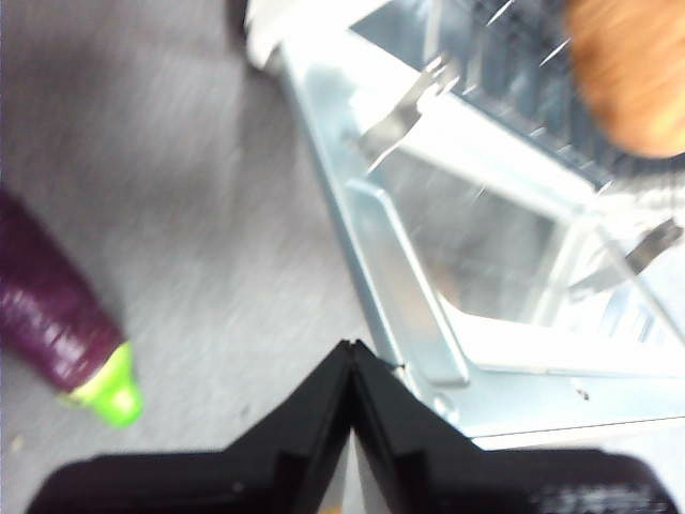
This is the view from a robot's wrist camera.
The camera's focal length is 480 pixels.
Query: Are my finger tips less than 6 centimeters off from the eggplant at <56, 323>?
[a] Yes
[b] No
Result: [b] No
